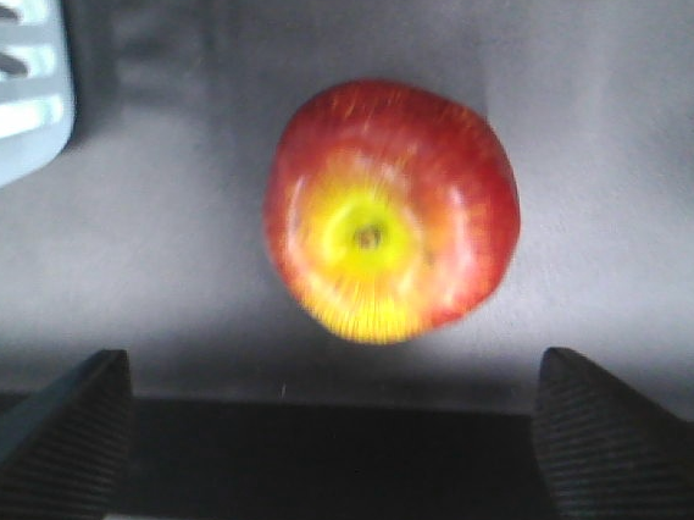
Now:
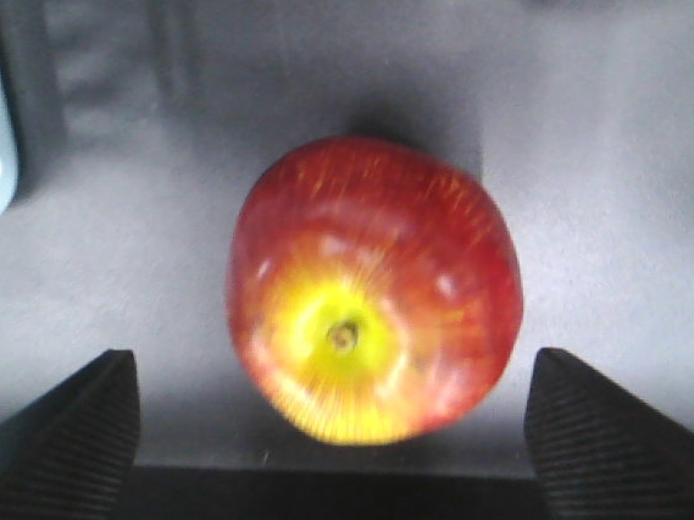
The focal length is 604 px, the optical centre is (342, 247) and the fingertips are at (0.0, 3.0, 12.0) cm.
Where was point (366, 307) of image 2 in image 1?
[387, 212]
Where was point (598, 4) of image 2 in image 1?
out of view
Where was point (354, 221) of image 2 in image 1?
[379, 138]
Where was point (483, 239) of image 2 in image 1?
[487, 157]
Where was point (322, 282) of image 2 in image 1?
[351, 189]
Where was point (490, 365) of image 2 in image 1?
[492, 265]
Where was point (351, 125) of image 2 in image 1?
[374, 77]
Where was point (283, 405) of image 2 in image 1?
[312, 303]
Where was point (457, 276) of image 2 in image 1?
[466, 184]
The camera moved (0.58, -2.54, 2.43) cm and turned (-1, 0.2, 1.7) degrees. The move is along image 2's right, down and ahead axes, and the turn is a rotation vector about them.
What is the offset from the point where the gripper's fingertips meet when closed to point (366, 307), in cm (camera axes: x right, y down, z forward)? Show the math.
In image 1: (387, 212)
Lens distortion: small
With the camera's turn undone = (387, 212) rotated by (1, -0.2, -1.7) degrees = (384, 200)
Shift in y = 200 - 307 = -107 px
Pixels from centre = 200 - 247 = -47 px
Depth = (focal length * move down - pixels from centre * move ahead) / shift = (604 * (-2.54) - (-47) * 2.43) / (-107) = (-1534.16 - (-114.21)) / (-107) = -1419.95 / (-107) = 13.3 cm
Right of the camera = (x - centre x) * depth / focal length = (366 - 342) * 13.3 / 604 = 0.5 cm
Down from the camera = (y - centre y) * depth / focal length = (307 - 247) * 13.3 / 604 = 1.3 cm
From the fingertips = (right, down, depth) - fingertips = (0.5, 1.3, 13.3) - (0.0, 3.0, 12.0) = (0.5, -1.7, 1.3) cm
Between the fingers? no
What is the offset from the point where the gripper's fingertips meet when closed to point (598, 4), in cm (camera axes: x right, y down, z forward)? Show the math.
In image 1: out of view, so can't triangulate
Estimated depth: about 17.7 cm
Right of the camera = (x - centre x) * depth / focal length = (598 - 342) * 17.7 / 604 = 7.5 cm
Down from the camera = (y - centre y) * depth / focal length = (4 - 247) * 17.7 / 604 = -7.1 cm
From the fingertips = (right, down, depth) - fingertips = (7.5, -7.1, 17.7) - (0.0, 3.0, 12.0) = (7.5, -10.1, 5.7) cm
Between the fingers? no
